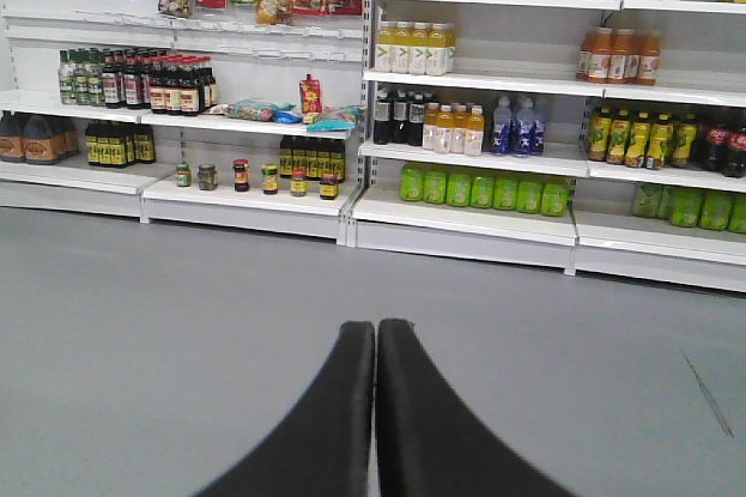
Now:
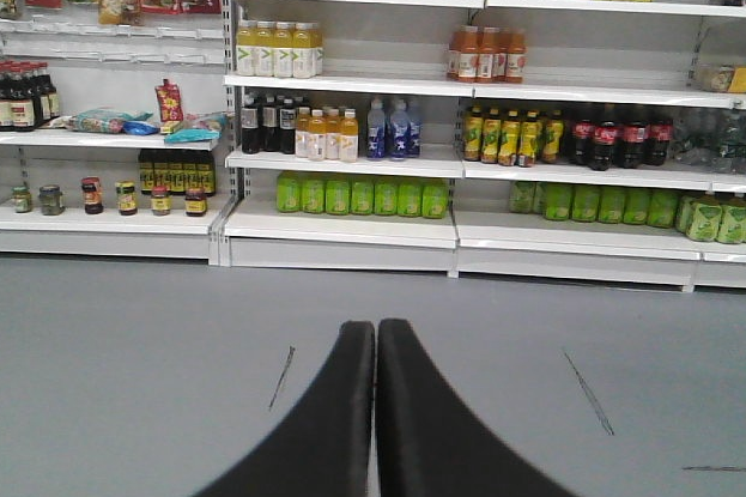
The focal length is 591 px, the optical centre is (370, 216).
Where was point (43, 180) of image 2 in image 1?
[202, 159]
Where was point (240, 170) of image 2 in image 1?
[367, 160]
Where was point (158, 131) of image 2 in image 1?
[301, 120]
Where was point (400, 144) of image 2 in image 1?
[524, 141]
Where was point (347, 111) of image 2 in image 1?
[474, 108]
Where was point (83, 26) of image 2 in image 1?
[242, 25]
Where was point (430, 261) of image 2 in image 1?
[547, 257]
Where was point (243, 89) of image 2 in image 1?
[377, 84]
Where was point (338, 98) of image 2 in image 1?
[466, 95]
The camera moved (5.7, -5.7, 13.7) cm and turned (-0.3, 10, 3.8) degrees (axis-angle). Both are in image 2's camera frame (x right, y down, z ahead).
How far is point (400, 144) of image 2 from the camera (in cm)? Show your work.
In image 1: (524, 141)
Lens distortion: small
Without the rotation = (524, 141) rotated by (0.3, -10, -3.8) degrees = (413, 134)
Disparity in x = 413 - 400 = 13 px
Pixels from centre = 413 - 370 = 43 px
Depth = (focal length · move right - pixels from centre · move ahead) / disparity = (591 · 5.7 - 43 · 13.7) / 13 = (3368.7 - 589.1) / 13 = 2779.6 / 13 = 213.8 cm
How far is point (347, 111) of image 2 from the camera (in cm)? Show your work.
In image 1: (474, 108)
Lens distortion: small
Without the rotation = (474, 108) rotated by (0.3, -10, -3.8) degrees = (363, 103)
Disparity in x = 363 - 347 = 16 px
Pixels from centre = 363 - 370 = -7 px
Depth = (focal length · move right - pixels from centre · move ahead) / disparity = (591 · 5.7 - (-7) · 13.7) / 16 = (3368.7 - (-95.9)) / 16 = 3464.6 / 16 = 216.5 cm
